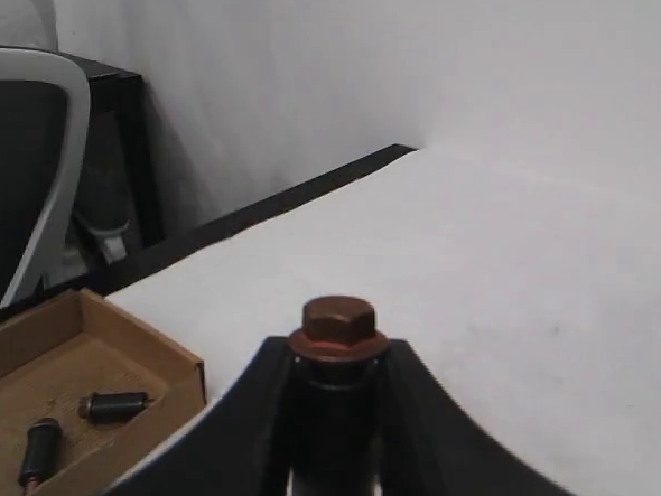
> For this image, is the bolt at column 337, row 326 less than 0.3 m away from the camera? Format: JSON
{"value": true}
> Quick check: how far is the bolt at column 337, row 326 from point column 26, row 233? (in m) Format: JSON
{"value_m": 0.735}
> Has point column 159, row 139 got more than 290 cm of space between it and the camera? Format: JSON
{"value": false}
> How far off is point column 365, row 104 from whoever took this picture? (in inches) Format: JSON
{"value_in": 35.0}
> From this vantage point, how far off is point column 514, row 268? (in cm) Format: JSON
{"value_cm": 55.9}
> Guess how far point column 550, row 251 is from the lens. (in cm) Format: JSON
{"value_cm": 58.6}
